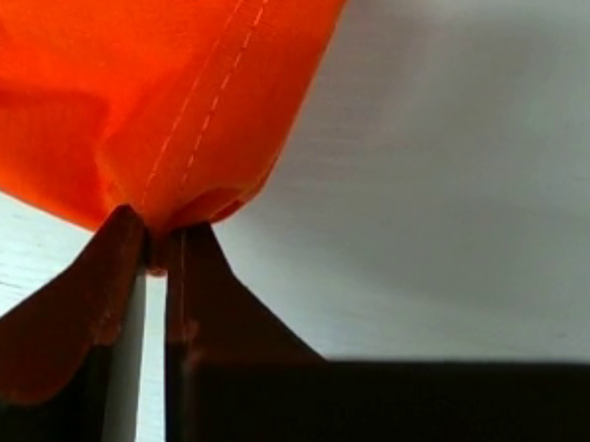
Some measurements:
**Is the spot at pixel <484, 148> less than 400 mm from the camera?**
Yes

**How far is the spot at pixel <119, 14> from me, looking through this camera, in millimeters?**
It's about 147 mm away.

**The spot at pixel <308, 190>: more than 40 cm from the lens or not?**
No

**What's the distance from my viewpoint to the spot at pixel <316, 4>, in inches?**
Roughly 5.4 in.

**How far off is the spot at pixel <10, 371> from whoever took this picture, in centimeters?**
Estimated at 7.1 cm.

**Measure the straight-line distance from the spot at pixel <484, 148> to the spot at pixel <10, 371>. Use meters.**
It's about 0.116 m.

